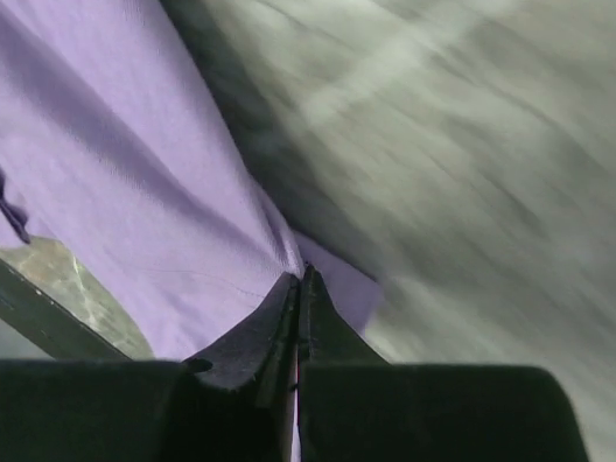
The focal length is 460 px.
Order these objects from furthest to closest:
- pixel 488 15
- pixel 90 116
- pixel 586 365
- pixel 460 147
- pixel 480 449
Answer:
pixel 90 116 → pixel 586 365 → pixel 460 147 → pixel 488 15 → pixel 480 449

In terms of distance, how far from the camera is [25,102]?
18.5 cm

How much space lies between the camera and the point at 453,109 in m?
0.111

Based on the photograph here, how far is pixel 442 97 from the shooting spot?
0.111 metres

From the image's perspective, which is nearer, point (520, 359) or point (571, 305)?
point (571, 305)

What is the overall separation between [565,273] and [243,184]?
3.90 inches

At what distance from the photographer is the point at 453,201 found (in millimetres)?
127

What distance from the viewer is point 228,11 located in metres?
0.124

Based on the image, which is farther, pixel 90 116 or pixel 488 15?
pixel 90 116

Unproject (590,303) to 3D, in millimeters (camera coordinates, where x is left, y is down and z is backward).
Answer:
(-80, 21, -127)

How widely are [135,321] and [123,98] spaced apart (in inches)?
5.85

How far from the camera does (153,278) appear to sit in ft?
0.741

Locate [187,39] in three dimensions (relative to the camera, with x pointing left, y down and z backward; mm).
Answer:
(36, -58, -137)

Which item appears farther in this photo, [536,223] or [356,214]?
[356,214]

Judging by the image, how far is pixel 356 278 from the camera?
162 millimetres

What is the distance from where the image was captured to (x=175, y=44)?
13.5cm

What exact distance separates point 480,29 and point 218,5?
7.0cm

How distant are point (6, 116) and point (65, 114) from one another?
3.9cm

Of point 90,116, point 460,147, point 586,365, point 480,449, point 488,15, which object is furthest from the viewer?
point 90,116

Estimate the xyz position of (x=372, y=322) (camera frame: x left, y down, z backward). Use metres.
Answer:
(-0.025, 0.035, -0.178)

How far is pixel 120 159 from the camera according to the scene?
7.12 inches
